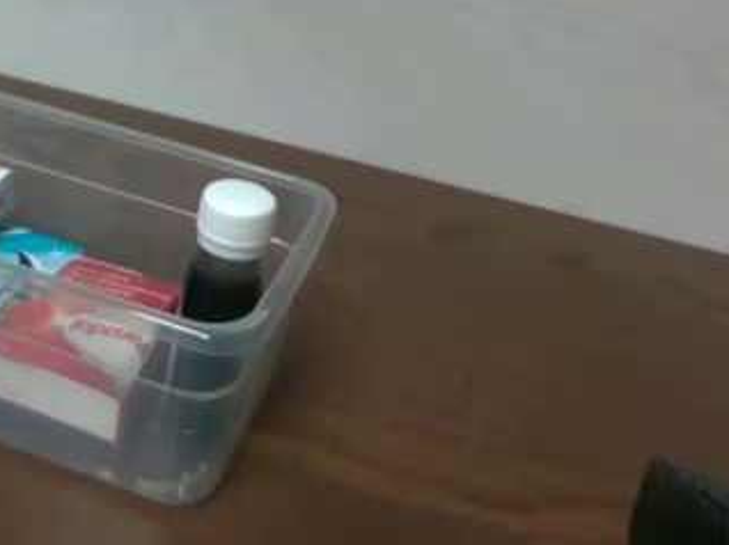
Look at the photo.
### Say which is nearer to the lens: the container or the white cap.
It looks like the white cap is nearer.

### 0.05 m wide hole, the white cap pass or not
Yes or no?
Yes.

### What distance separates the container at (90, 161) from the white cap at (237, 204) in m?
Estimated: 0.121 m.

